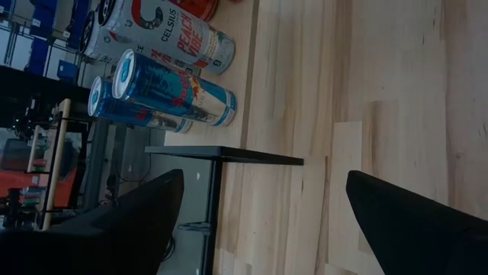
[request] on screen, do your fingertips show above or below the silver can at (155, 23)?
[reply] below
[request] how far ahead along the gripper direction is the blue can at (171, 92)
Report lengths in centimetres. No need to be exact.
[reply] 16 centimetres
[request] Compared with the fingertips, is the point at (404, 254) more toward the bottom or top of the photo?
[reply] bottom
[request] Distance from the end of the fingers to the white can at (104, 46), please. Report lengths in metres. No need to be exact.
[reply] 0.28 metres
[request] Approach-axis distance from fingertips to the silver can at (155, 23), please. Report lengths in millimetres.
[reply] 181 millimetres
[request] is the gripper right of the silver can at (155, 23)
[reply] yes
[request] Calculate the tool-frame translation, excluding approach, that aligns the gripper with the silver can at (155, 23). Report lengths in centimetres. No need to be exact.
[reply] 10 centimetres left / 8 centimetres up
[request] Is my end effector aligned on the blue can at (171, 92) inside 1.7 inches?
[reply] no
